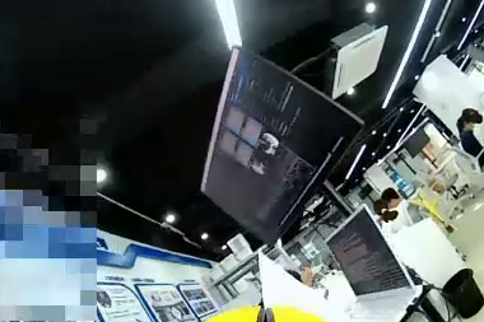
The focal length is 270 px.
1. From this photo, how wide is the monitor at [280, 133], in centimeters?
Approx. 34.6 cm.
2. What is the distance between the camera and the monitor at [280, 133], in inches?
Approx. 25.9 in.
